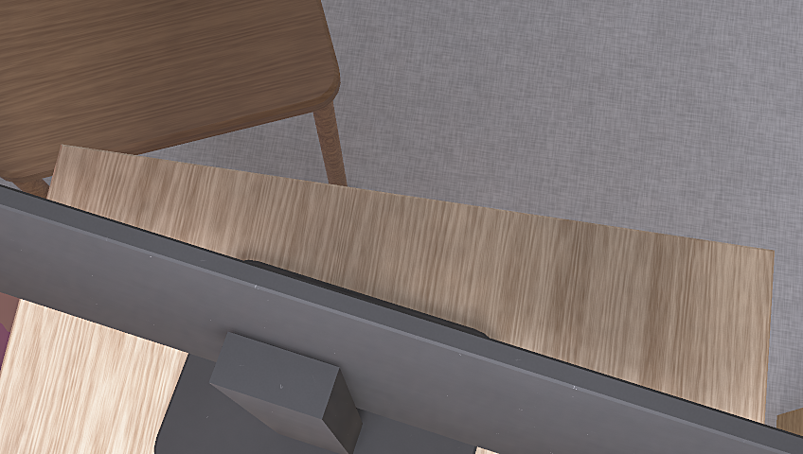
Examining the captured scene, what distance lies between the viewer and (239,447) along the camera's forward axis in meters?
0.729

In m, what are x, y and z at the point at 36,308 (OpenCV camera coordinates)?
(-0.273, 0.061, 0.768)

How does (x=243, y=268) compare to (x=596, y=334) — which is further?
(x=596, y=334)

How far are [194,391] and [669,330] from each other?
0.350 m

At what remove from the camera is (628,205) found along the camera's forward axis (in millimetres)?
1684

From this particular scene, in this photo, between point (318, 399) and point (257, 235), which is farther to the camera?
point (257, 235)

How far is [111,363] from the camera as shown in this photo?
756 mm

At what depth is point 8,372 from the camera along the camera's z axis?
0.755m

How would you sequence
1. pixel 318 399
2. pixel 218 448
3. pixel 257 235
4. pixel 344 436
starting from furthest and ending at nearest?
pixel 257 235, pixel 218 448, pixel 344 436, pixel 318 399

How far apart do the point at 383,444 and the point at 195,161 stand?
1066mm

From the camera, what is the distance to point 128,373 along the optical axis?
75.4 cm

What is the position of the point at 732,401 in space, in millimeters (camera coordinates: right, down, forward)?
(241, 127, 747)

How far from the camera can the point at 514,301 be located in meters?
0.768

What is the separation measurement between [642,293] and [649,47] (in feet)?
3.559

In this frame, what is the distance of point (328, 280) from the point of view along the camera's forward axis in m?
0.773

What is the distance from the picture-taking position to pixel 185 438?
0.731 meters

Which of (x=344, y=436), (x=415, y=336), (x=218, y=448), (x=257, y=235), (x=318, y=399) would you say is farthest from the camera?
(x=257, y=235)

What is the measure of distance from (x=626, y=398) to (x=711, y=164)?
56.67 inches

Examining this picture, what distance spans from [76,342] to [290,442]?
0.178m

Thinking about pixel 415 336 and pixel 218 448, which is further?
pixel 218 448

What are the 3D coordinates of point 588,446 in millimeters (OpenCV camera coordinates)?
(86, 102, 475)

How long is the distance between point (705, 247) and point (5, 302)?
2.525 feet

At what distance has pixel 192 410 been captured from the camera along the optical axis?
0.736m
